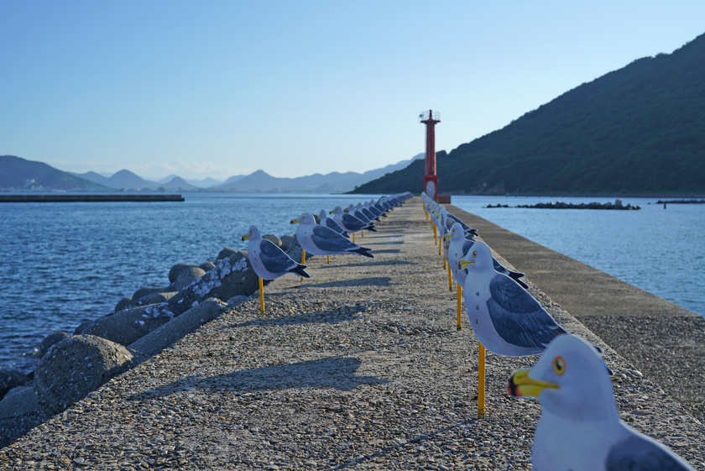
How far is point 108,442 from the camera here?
4922 mm

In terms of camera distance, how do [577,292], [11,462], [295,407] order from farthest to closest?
[577,292] → [295,407] → [11,462]

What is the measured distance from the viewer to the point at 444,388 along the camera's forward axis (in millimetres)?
6191

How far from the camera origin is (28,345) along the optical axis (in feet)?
49.9

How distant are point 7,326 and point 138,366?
13.3 meters

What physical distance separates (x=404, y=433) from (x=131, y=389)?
323 centimetres

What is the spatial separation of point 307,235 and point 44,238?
154 feet

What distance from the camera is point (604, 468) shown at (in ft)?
7.91

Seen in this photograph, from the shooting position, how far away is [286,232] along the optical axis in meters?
51.3

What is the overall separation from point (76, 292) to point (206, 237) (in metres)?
26.0

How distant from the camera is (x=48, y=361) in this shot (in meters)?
7.00

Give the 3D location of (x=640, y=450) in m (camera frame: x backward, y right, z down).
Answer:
(-2.35, 1.22, 0.91)

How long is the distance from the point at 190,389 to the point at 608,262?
76.2 ft

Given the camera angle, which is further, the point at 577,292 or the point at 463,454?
the point at 577,292

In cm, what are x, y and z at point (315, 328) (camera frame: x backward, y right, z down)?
(-902, -61, 152)

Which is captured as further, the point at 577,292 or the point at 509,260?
the point at 509,260

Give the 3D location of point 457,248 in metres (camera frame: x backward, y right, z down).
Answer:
(-8.70, 1.65, 0.21)

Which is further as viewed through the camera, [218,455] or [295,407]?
[295,407]

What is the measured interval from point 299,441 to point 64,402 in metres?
3.51

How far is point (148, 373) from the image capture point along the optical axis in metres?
6.83

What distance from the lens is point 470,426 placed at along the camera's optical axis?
17.0 ft

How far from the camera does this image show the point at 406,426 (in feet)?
17.1

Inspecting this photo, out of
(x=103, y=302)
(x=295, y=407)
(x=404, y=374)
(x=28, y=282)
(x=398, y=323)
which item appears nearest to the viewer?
(x=295, y=407)
